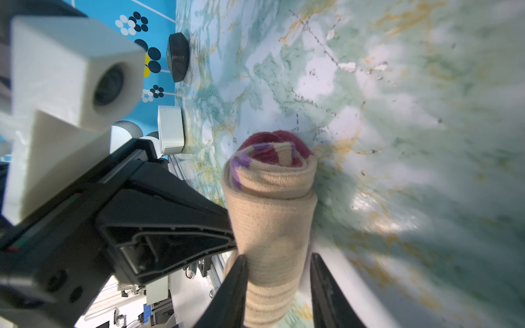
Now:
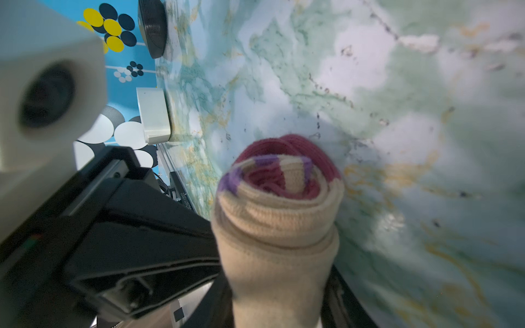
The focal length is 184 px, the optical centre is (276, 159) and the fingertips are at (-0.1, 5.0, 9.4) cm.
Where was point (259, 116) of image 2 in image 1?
[258, 120]
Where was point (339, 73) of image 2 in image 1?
[308, 86]
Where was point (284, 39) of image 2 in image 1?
[276, 65]
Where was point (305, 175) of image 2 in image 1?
[292, 154]
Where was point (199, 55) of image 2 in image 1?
[215, 78]
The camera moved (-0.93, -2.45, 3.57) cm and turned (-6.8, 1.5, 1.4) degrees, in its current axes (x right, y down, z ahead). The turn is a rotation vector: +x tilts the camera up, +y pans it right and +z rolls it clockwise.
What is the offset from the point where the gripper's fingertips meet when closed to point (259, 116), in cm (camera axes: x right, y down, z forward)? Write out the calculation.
Same point in image 1: (258, 120)
Lens distortion: small
With the camera's turn undone = (258, 120) rotated by (6.8, -1.5, -1.4) degrees = (251, 97)
Disparity in y = 97 - 116 = -19 px
Pixels from centre = 97 - 159 = -62 px
Depth = (focal length * move down - pixels from centre * move ahead) / disparity = (184 * (-2.45) - (-62) * 3.57) / (-19) = (-450.8 - (-221.34)) / (-19) = -229.46 / (-19) = 12.1 cm
Right of the camera = (x - centre x) * depth / focal length = (259 - 276) * 12.1 / 184 = -1.1 cm
Down from the camera = (y - centre y) * depth / focal length = (116 - 159) * 12.1 / 184 = -2.8 cm
Offset = (right, down, depth) - fingertips = (-1.1, -2.8, 12.1) - (-0.1, 5.0, 9.4) = (-1.0, -7.8, 2.7) cm
Between the fingers? no
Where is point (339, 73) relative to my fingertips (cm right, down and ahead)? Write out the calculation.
Same point in image 1: (308, 86)
Lens distortion: small
With the camera's turn undone = (308, 86) rotated by (6.8, -1.5, -1.4) degrees = (303, 59)
Disparity in x = 303 - 339 = -36 px
Pixels from centre = 303 - 276 = 27 px
Depth = (focal length * move right - pixels from centre * move ahead) / disparity = (184 * (-0.93) - 27 * 3.57) / (-36) = (-171.12 - 96.39) / (-36) = -267.51 / (-36) = 7.4 cm
Right of the camera ≈ 2.5 cm
Down from the camera ≈ -3.3 cm
Offset = (right, down, depth) - fingertips = (2.5, -3.3, 7.4) - (-0.1, 5.0, 9.4) = (2.6, -8.3, -2.0) cm
Between the fingers? no
